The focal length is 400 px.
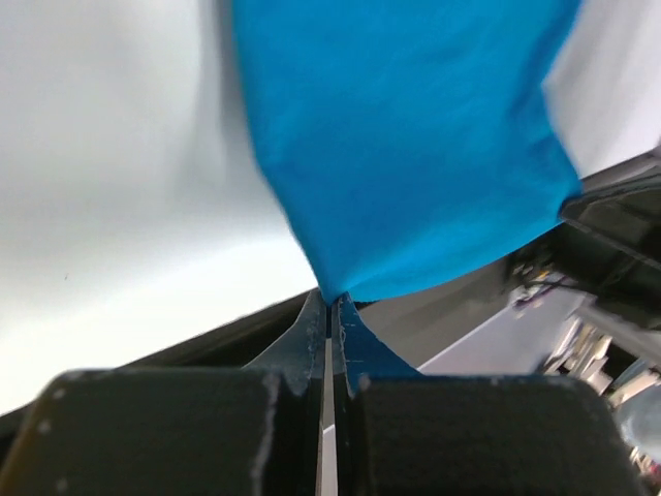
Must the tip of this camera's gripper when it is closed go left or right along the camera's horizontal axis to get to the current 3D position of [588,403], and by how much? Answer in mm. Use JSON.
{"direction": "right", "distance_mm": 23}

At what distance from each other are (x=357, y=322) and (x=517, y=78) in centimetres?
21.5

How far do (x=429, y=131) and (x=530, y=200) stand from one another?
0.100 m

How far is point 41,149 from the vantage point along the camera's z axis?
0.393 ft

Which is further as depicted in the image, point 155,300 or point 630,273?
point 630,273

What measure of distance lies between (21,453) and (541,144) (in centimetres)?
30.5

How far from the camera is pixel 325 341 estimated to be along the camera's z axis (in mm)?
96

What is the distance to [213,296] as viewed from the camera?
19.0 cm

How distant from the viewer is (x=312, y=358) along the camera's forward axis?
0.274 feet

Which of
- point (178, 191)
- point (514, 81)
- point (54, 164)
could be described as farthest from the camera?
point (514, 81)

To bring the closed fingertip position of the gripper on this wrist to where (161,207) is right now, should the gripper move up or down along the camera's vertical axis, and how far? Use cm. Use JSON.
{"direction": "up", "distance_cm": 3.3}

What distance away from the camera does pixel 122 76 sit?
0.124m

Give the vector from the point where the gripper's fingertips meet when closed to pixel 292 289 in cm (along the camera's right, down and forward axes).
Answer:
(-1.8, 0.6, 7.5)

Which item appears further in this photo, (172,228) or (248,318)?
(248,318)

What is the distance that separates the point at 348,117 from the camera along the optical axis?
178mm

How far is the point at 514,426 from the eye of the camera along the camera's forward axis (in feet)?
0.100

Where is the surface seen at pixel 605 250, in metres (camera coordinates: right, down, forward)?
(0.284, 0.004, 0.405)

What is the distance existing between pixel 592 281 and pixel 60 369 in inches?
18.40

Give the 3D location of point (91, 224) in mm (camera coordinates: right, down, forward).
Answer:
(-82, -7, 139)

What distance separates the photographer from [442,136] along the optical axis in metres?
0.219

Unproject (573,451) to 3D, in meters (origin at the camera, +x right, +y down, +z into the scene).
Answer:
(0.018, 0.015, 0.029)

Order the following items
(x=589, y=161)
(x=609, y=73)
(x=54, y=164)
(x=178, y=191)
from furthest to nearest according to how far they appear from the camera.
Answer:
1. (x=589, y=161)
2. (x=609, y=73)
3. (x=178, y=191)
4. (x=54, y=164)

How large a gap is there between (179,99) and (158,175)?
1.10 inches

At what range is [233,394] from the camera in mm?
32

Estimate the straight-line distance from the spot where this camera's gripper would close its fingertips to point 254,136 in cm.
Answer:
6.8

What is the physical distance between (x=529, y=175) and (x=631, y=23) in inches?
7.50
